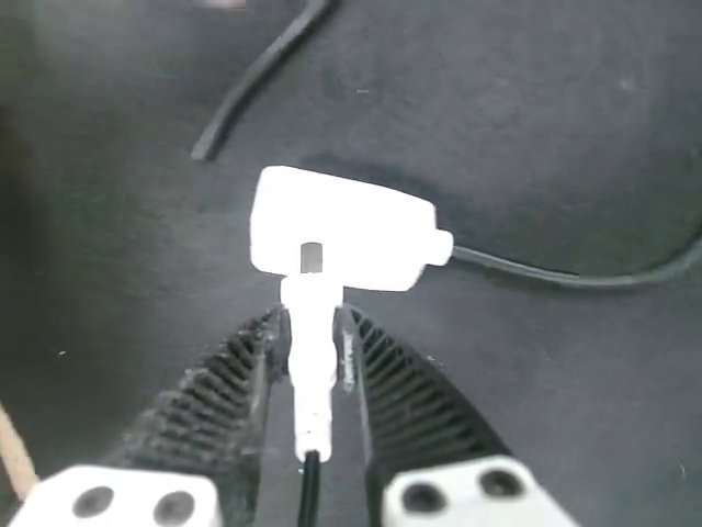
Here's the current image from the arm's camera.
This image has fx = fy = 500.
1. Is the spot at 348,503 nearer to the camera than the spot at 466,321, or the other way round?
That's the spot at 466,321.
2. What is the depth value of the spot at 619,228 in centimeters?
Its depth is about 15.8 centimeters.
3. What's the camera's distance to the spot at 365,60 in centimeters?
About 14.3 centimeters from the camera.
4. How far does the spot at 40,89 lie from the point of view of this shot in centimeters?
About 15.0 centimeters from the camera.
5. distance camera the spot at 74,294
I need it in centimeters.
Roughly 17.6 centimeters.
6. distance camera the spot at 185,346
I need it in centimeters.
Depth: 18.3 centimeters.
